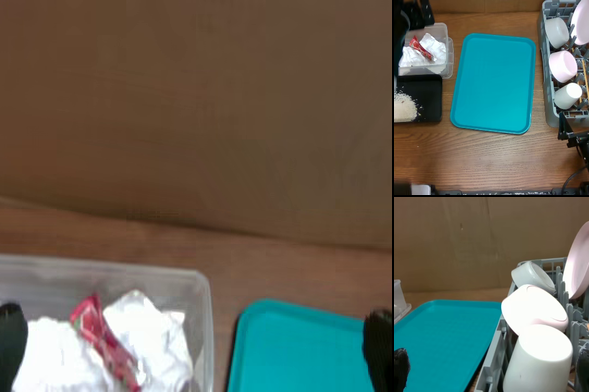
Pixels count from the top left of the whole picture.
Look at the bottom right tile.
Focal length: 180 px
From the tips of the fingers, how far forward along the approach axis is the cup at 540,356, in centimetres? 5.5 cm
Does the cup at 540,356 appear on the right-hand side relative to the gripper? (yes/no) yes
